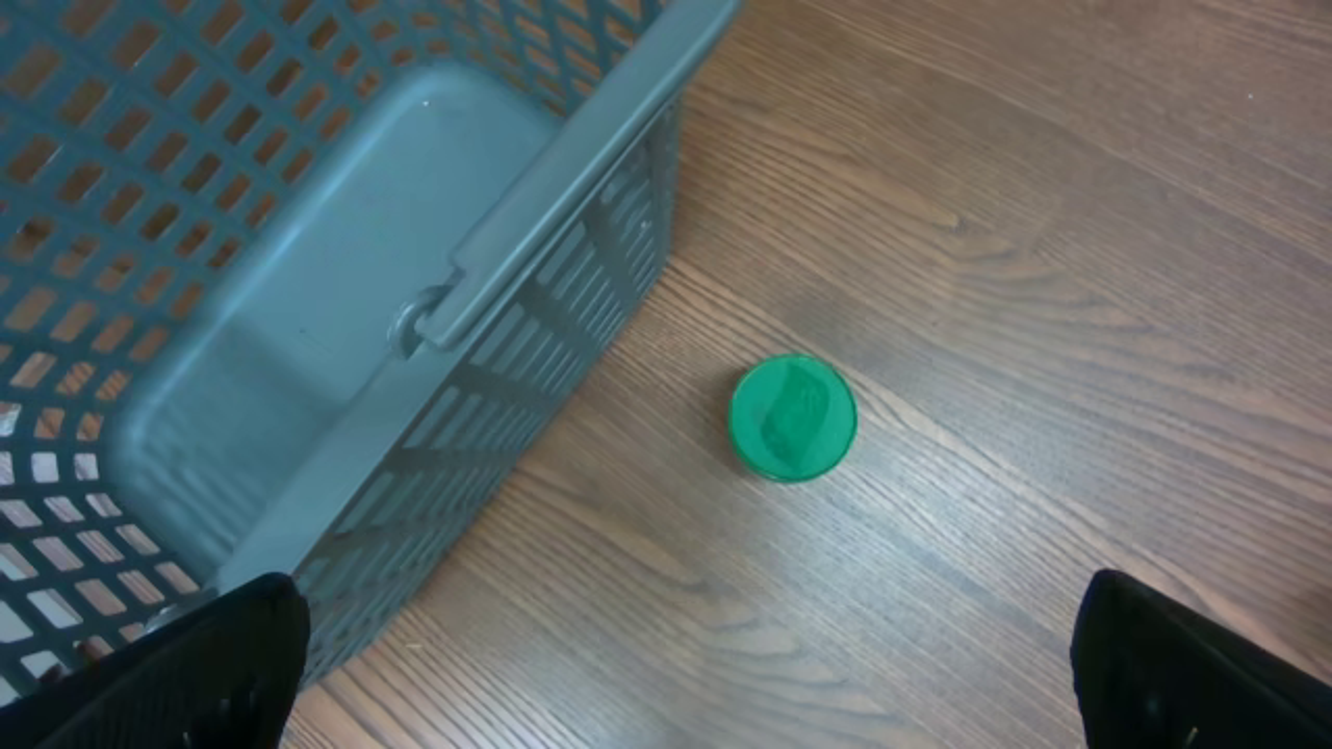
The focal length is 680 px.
If air were blown at the grey basket at column 336, row 198 from the outside inward toward the photo's middle, which way would the grey basket at column 336, row 198 be pushed, left or right?
right
Relative to the grey basket at column 336, row 198, is steering to the right a move toward or away from it?
away from
